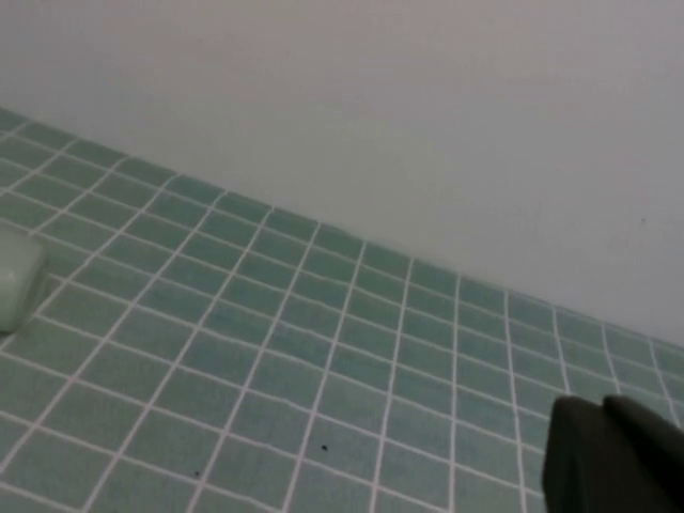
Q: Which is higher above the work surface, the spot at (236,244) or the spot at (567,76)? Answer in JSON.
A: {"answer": "spot at (567,76)"}
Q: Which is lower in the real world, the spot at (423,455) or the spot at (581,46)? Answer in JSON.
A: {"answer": "spot at (423,455)"}
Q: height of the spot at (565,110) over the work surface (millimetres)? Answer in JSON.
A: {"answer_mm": 181}
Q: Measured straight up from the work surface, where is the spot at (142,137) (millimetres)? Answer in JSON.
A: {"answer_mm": 23}
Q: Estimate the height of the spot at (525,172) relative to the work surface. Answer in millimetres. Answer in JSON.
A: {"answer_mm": 120}
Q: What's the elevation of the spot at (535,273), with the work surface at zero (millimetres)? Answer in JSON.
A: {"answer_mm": 26}
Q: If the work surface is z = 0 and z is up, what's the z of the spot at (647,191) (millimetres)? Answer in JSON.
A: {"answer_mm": 140}
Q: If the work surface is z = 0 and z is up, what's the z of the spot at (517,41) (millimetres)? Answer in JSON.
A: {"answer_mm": 219}
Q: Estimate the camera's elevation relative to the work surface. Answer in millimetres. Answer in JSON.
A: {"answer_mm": 313}
